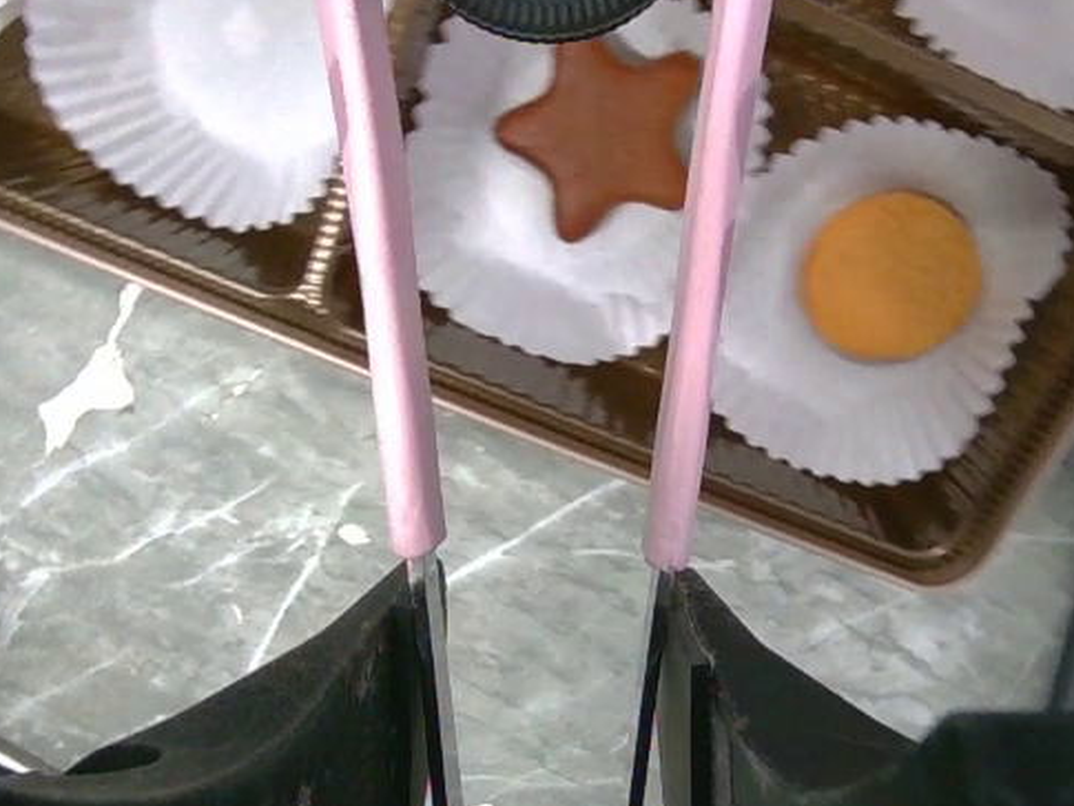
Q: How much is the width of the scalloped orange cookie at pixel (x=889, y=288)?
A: 4.4 centimetres
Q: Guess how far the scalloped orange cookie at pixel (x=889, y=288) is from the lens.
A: 23.9 centimetres
